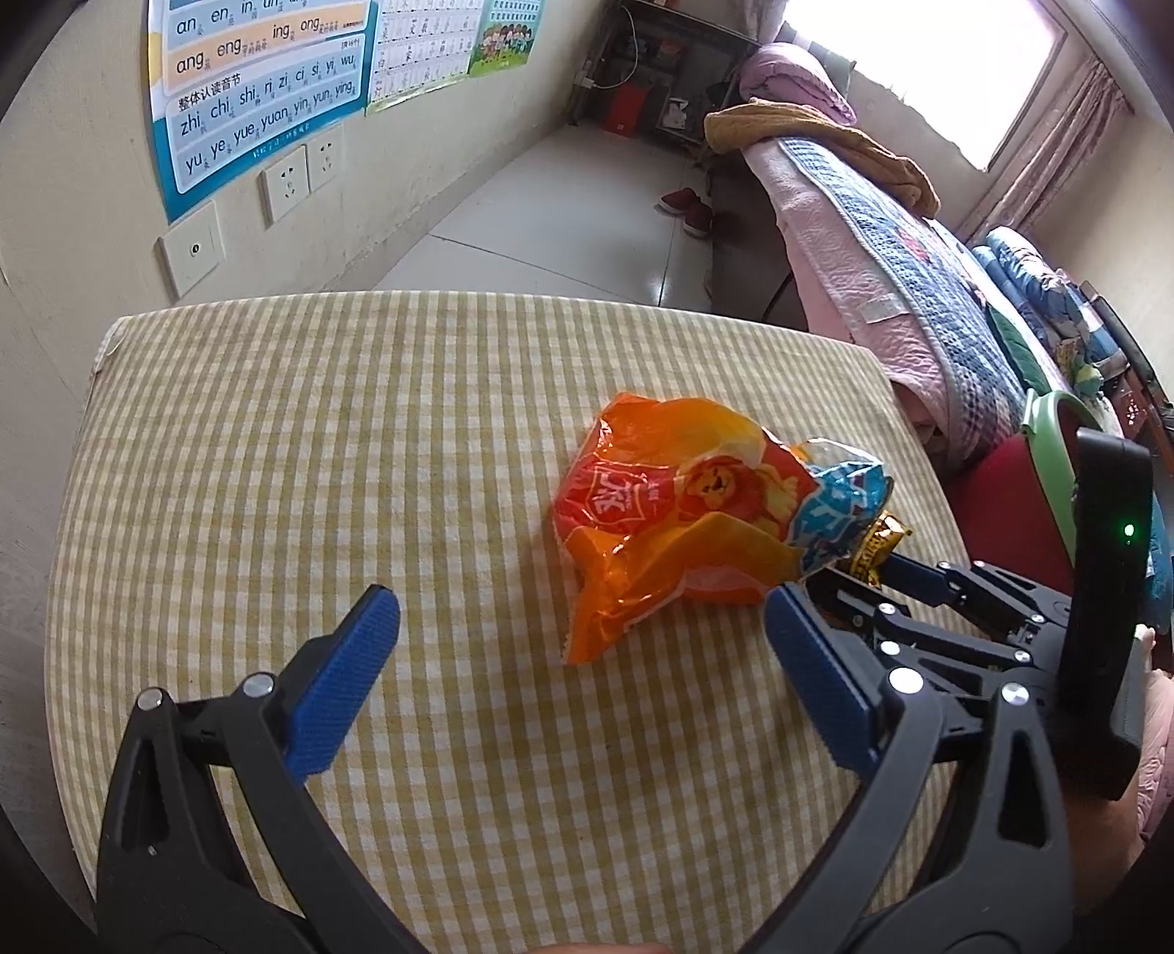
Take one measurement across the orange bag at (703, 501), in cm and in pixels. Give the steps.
Real span: about 8.5 cm
Edges: (667, 400), (740, 601)
Span in the image = sqrt((740 - 667)^2 + (601 - 400)^2) = 214 px
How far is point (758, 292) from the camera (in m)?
0.751
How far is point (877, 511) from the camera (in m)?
0.142
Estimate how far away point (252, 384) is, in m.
0.163
